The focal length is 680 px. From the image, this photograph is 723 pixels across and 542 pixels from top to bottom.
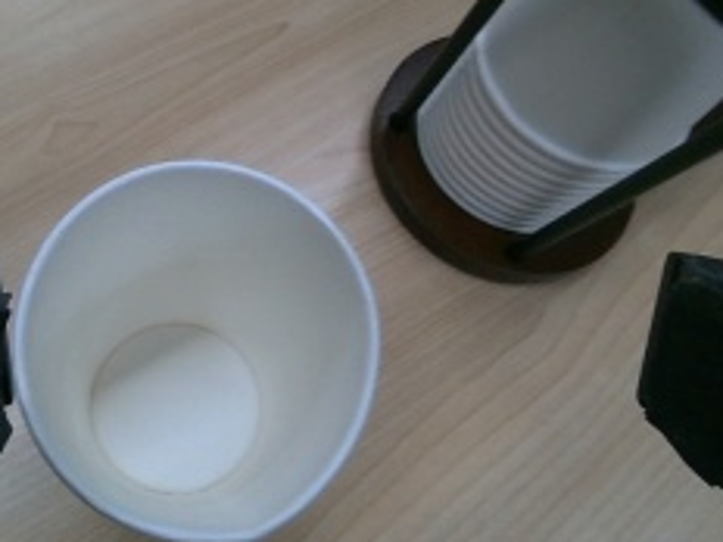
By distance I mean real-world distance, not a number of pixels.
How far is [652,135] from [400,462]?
0.408ft

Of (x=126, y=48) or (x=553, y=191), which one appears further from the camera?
(x=126, y=48)

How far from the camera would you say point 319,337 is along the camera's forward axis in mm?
166

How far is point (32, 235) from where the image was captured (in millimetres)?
214

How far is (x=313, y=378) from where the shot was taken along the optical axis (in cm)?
17.1

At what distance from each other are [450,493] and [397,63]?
0.17m

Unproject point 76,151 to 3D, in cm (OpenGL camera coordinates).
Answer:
(-10.3, 4.3, -23.0)

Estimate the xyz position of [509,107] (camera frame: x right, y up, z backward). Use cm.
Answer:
(4.4, 5.0, -21.5)

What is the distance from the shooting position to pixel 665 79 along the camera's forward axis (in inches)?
7.38

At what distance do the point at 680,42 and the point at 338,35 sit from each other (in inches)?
5.76

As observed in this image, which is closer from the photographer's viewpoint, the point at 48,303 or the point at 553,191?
the point at 48,303

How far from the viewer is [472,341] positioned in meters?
0.25

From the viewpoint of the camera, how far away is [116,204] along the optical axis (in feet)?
0.46

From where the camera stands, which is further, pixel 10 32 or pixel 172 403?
pixel 10 32

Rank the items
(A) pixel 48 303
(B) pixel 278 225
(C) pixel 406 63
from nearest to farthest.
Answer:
(A) pixel 48 303, (B) pixel 278 225, (C) pixel 406 63

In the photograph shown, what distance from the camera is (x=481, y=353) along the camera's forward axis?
0.823 ft

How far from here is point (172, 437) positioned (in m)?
0.20

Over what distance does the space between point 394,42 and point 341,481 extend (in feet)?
0.60

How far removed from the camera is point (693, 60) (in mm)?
181

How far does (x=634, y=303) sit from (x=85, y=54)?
0.23 m

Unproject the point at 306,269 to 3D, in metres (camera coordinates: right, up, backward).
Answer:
(-0.014, 0.000, -0.162)

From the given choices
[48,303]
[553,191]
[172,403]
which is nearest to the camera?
[48,303]
